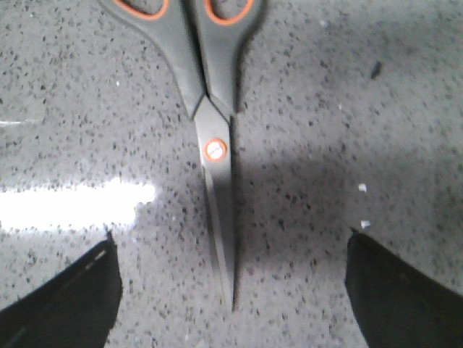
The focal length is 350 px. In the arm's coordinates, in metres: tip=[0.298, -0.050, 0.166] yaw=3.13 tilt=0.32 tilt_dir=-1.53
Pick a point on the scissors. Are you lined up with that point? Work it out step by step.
Scissors: at (206, 77)
Where the gripper would land: (237, 229)
Error right in the image ≈ -0.012 m
Error up in the image ≈ 0.071 m
Image right, in the arm's axes = (cos(yaw), sin(yaw)) = (cos(3.13), sin(3.13)) = (-1.000, 0.012)
Image up, in the arm's axes = (-sin(yaw), cos(yaw)) = (-0.012, -1.000)
Move = error right × image right + error up × image up = -0.012 × (-1.000, 0.012) + 0.071 × (-0.012, -1.000) = (0.011, -0.071) m
Target = tip + move = (0.298, -0.050) + (0.011, -0.071) = (0.309, -0.121) m
Distance to move = √(0.011² + (-0.071)²) = 0.072 m
Lined up (within 0.02 m)? 0.072 ≥ 0.02, so no
